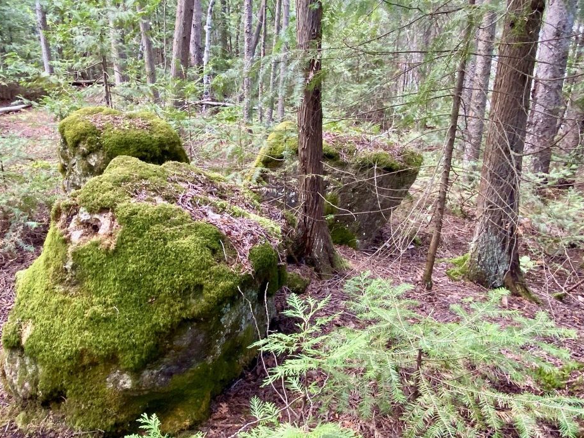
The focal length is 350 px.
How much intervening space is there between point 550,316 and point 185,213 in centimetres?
523

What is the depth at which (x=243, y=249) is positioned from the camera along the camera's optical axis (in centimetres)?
329

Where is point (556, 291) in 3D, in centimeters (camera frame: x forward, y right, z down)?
(619, 459, 126)

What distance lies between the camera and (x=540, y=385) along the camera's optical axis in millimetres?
3035

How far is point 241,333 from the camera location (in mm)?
3192

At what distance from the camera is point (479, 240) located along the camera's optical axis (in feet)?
18.5

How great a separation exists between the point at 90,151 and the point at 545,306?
23.6 feet

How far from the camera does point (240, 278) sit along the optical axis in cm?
305

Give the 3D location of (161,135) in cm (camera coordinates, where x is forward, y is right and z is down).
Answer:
(524, -195, -125)

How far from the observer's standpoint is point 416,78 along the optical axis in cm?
525

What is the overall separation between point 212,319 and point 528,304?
192 inches

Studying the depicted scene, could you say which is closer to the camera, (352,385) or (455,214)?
(352,385)

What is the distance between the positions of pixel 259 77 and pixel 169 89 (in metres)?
4.90

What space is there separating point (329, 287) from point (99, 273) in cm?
290

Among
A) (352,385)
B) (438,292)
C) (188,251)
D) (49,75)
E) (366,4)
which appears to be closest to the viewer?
(352,385)

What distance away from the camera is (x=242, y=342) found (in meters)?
3.23

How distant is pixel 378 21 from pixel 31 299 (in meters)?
5.11

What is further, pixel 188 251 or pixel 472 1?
pixel 472 1

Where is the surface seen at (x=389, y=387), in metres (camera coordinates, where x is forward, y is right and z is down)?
(2.51, 0.69, 1.19)

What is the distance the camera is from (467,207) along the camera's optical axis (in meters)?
9.28

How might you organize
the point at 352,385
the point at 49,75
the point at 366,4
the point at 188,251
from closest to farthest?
the point at 352,385 → the point at 188,251 → the point at 366,4 → the point at 49,75

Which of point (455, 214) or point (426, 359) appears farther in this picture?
point (455, 214)

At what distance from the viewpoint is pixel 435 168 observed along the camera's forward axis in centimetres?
449
